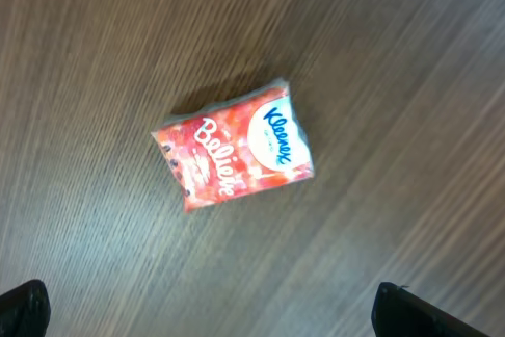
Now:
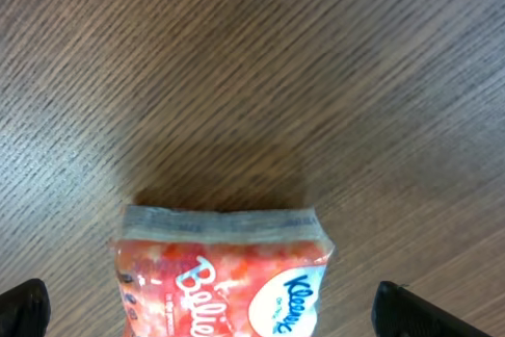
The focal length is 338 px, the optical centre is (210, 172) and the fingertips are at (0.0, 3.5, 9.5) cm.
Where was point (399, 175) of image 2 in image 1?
[340, 35]
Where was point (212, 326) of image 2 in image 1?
[230, 166]
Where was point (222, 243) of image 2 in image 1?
[218, 109]
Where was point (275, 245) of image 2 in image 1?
[250, 97]
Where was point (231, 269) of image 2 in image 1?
[225, 118]
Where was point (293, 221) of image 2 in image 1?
[265, 87]
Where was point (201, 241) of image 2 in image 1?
[205, 113]
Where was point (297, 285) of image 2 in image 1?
[273, 116]
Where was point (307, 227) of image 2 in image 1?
[272, 85]
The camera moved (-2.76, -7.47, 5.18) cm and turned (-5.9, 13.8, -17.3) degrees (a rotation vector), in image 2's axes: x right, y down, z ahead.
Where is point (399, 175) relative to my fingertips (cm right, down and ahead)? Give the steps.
In image 1: (340, 35)
Lens distortion: small
With the camera's turn undone = (340, 35) rotated by (5.9, -13.8, 17.3) degrees = (295, 37)
Shift in y = 37 - 175 = -138 px
Pixels from centre = 37 - 172 = -135 px
Depth = (focal length · move down - pixels from centre · move ahead) / shift = (338 · (-7.47) - (-135) · 5.18) / (-138) = (-2524.86 - (-699.3)) / (-138) = -1825.56 / (-138) = 13.2 cm
Right of the camera = (x - centre x) · depth / focal length = (399 - 210) · 13.2 / 338 = 7.4 cm
Down from the camera = (y - centre y) · depth / focal length = (175 - 172) · 13.2 / 338 = 0.1 cm
Offset = (right, down, depth) - fingertips = (7.4, 0.1, 13.2) - (0.0, 3.5, 9.5) = (7.4, -3.4, 3.7) cm
Is that point where the fingertips would close? no
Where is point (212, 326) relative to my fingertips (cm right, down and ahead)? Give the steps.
In image 1: (230, 166)
Lens distortion: small
With the camera's turn undone = (230, 166) rotated by (5.9, -13.8, 17.3) degrees = (155, 125)
Shift in y = 125 - 326 = -201 px
Pixels from centre = 125 - 172 = -47 px
Depth = (focal length · move down - pixels from centre · move ahead) / shift = (338 · (-7.47) - (-47) · 5.18) / (-201) = (-2524.86 - (-243.46)) / (-201) = -2281.4 / (-201) = 11.4 cm
Right of the camera = (x - centre x) · depth / focal length = (212 - 210) · 11.4 / 338 = 0.1 cm
Down from the camera = (y - centre y) · depth / focal length = (326 - 172) · 11.4 / 338 = 5.2 cm
Offset = (right, down, depth) - fingertips = (0.1, 5.2, 11.4) - (0.0, 3.5, 9.5) = (0.1, 1.7, 1.9) cm
Is that point where the fingertips would close? no
